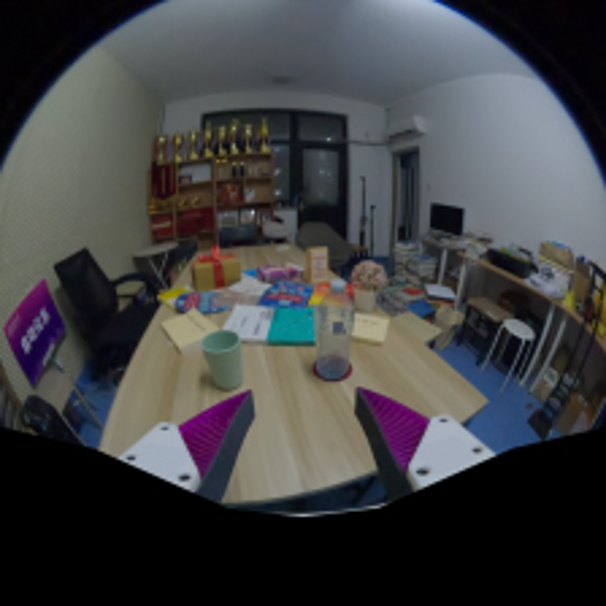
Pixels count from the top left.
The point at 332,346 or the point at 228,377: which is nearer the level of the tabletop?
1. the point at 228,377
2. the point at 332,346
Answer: 1.
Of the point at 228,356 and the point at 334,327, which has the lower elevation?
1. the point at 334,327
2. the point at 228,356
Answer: 2.
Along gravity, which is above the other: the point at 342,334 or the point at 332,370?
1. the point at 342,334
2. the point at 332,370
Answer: 1.
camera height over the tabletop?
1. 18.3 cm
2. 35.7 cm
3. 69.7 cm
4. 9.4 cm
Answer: 2.
